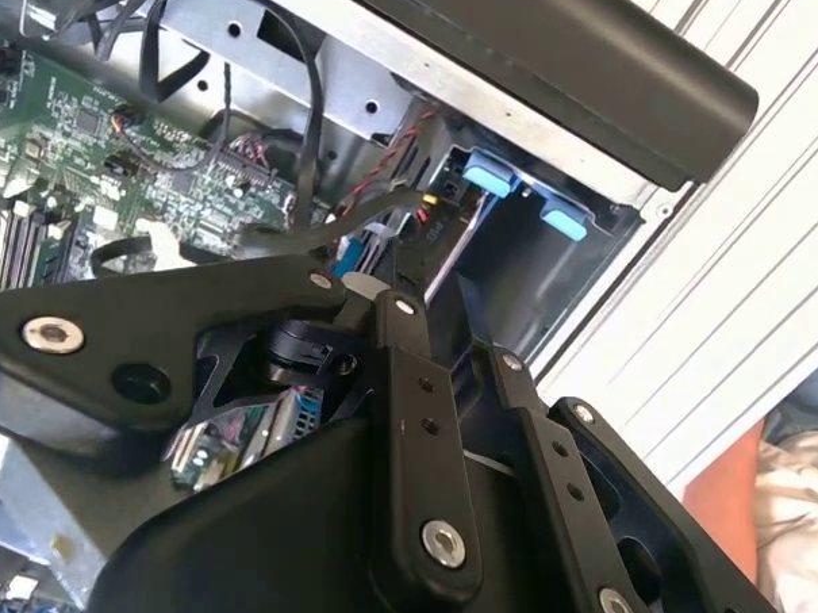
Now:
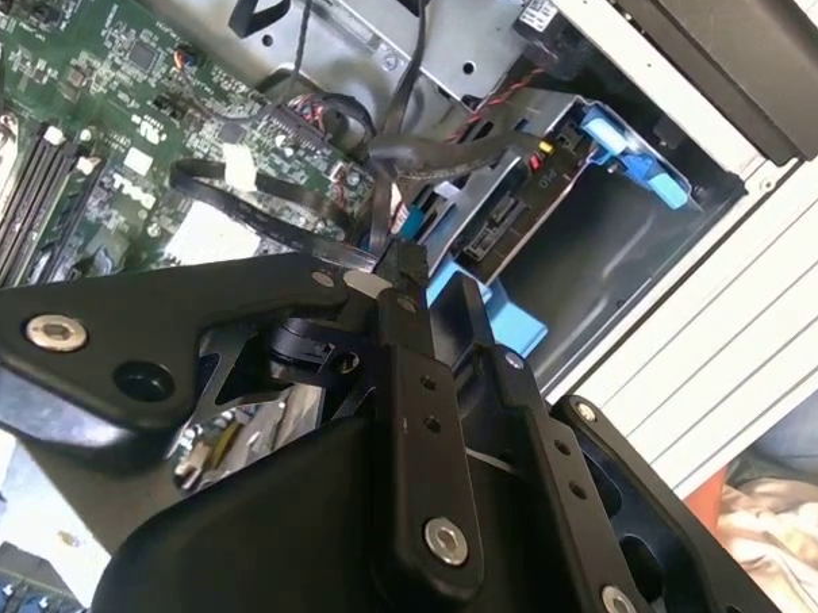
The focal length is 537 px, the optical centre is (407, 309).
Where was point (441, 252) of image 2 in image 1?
hidden
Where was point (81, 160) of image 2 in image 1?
[51, 227]
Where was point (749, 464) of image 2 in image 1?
[791, 417]
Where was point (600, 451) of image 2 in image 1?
on the gripper
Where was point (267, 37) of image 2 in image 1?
[201, 82]
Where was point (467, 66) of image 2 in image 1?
[370, 106]
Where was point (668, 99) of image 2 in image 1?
[537, 144]
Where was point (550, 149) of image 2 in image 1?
[435, 201]
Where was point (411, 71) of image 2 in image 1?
[314, 120]
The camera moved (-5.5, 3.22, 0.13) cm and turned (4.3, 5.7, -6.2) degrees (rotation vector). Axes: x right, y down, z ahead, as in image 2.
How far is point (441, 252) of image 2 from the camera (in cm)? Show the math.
Same point in image 1: hidden, so can't triangulate
Depth by eye ≈ 21.1 cm
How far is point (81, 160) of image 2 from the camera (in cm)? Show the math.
Same point in image 1: (51, 227)
Lens distortion: small
Without the rotation = (51, 227) rotated by (-4.3, -5.7, 6.2) degrees = (-17, 220)
Shift in x = -17 − 81 = -98 px
Pixels from centre = -17 − 407 = -424 px
Depth = (focal length × move right − pixels from centre × move ahead) ÷ shift = (537 × (-5.5) − (-424) × 0.13) ÷ (-98) = (-2953.5 − (-55.12)) ÷ (-98) = -2898.38 ÷ (-98) = 29.6 cm
